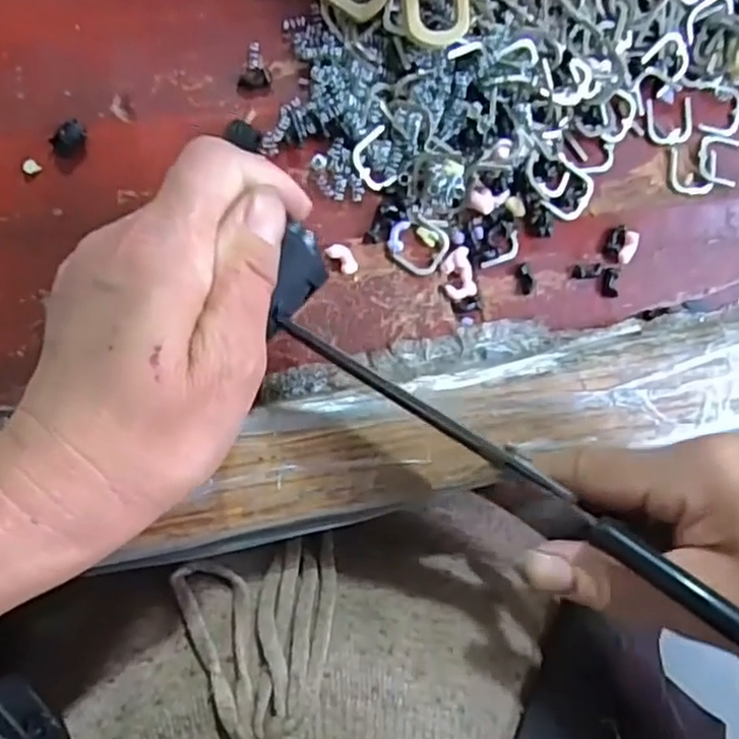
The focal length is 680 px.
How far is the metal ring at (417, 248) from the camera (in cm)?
24.8
